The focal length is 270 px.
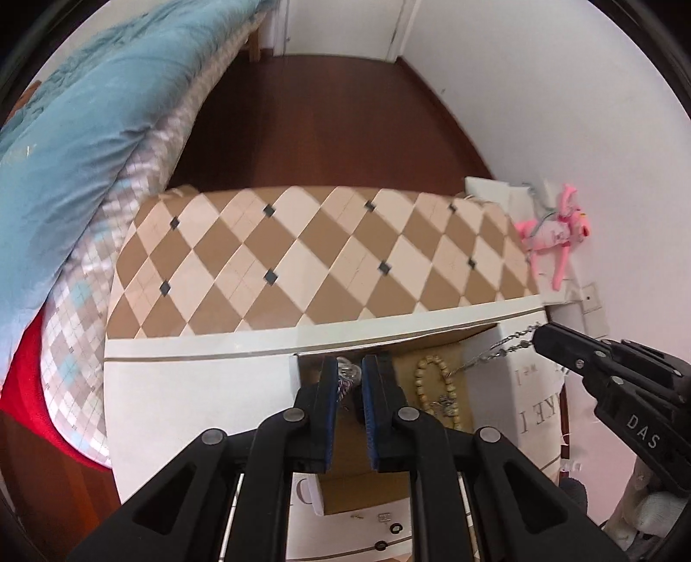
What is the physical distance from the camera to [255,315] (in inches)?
9.65

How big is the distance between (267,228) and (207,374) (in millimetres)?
167

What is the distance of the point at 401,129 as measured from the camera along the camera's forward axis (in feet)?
3.578

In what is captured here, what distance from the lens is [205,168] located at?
0.827 meters

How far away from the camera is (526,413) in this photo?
25.2 centimetres

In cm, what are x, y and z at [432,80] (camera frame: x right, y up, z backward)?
(52.9, 131.0, -117.3)

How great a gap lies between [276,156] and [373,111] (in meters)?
0.609

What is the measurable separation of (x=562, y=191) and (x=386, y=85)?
4.125ft

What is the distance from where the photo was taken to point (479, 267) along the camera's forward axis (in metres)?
0.310

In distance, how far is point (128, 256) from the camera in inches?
9.39

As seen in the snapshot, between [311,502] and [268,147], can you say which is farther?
[268,147]

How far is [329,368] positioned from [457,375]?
0.202 m

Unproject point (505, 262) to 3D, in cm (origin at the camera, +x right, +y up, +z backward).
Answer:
(22.1, 4.4, -32.2)

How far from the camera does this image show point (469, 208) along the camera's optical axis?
345 mm

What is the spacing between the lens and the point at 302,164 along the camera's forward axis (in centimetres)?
90.0

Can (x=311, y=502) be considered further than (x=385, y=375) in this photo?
Yes

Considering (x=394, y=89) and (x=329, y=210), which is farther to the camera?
(x=394, y=89)
